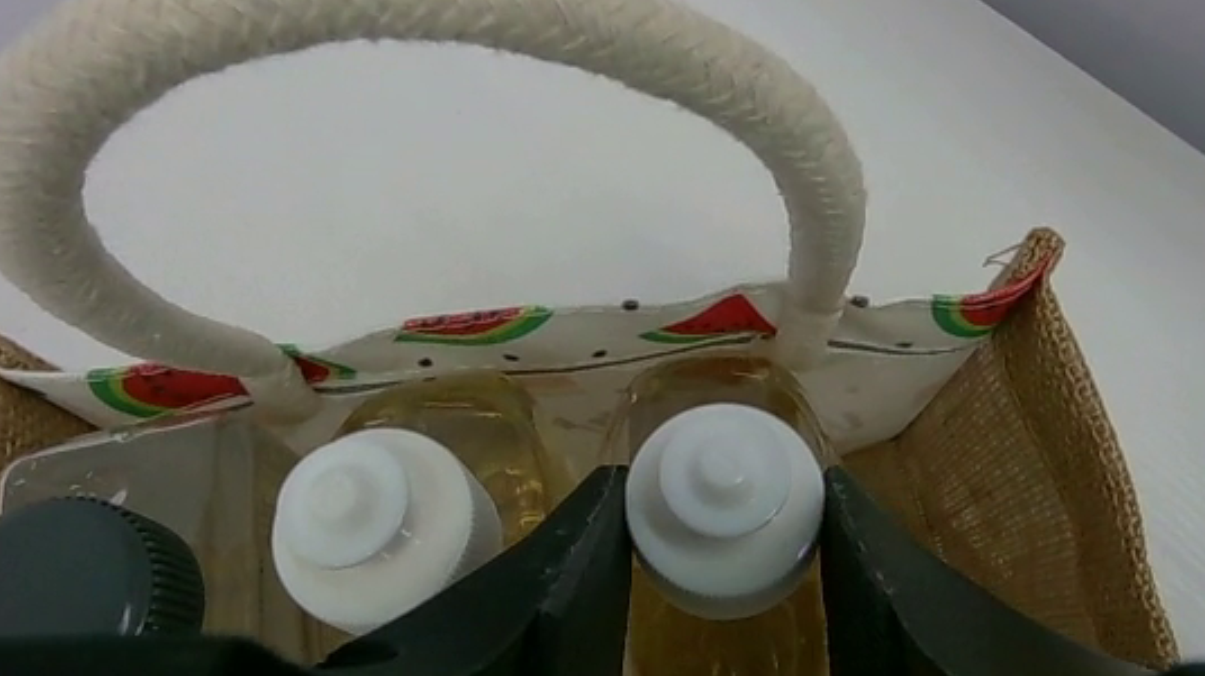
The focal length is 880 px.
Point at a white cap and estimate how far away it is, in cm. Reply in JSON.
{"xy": [727, 481], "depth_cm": 12.1}
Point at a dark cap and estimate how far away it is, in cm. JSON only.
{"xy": [70, 564], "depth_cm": 12.8}
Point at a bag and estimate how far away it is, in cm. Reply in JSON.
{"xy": [956, 403], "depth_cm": 23.1}
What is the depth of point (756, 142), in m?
0.093
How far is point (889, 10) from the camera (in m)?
0.415
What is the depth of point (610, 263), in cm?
35.6
